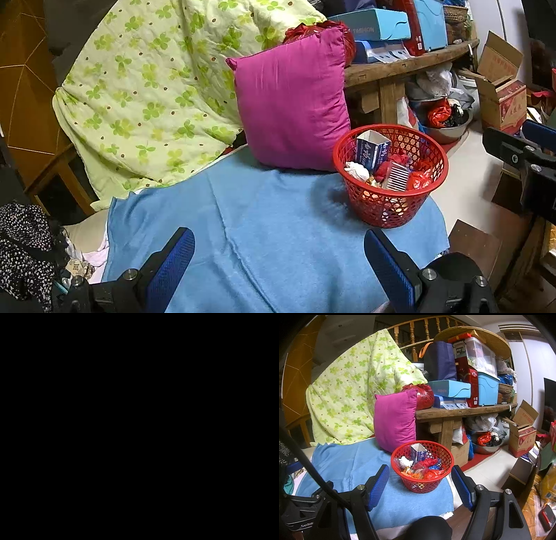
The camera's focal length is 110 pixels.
### What's the range from the camera to the magenta pillow at [394, 418] in m? Digits only.
0.504

### Find out if the green flowered quilt at [351, 387] is farther than 0.6m from the camera
yes

### How far off is the green flowered quilt at [351, 387] from the magenta pillow at [394, 418] in m? Digits only.
0.915

